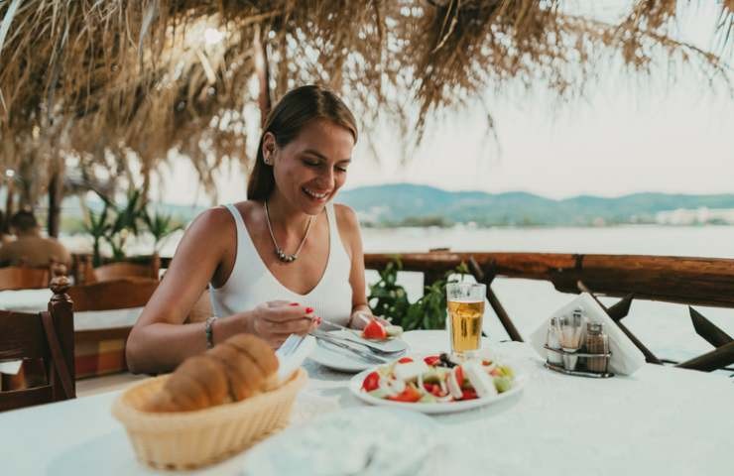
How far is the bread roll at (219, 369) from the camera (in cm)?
63.7
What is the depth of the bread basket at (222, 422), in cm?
64.6
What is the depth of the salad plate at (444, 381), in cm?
91.5
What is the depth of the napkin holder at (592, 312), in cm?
112.7
